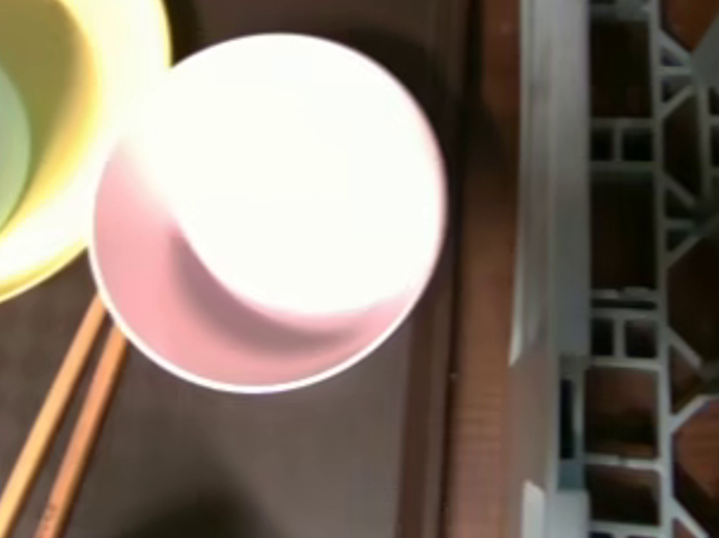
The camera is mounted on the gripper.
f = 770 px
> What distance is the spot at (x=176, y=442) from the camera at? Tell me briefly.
About 28.4 cm from the camera.
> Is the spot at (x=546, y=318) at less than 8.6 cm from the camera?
nope
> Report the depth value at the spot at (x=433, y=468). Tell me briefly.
It's about 26.6 cm away.
